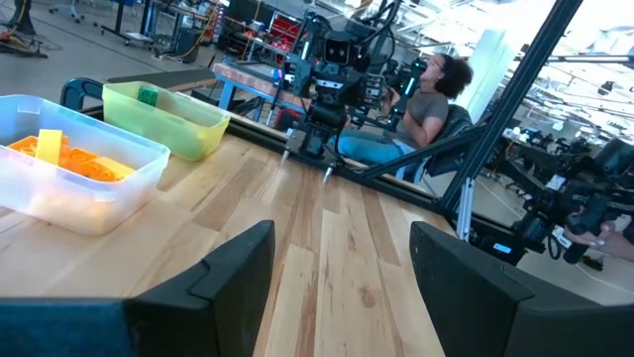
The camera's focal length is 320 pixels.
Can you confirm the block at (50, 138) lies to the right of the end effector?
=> no
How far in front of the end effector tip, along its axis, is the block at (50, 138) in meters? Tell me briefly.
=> Approx. 0.241 m.
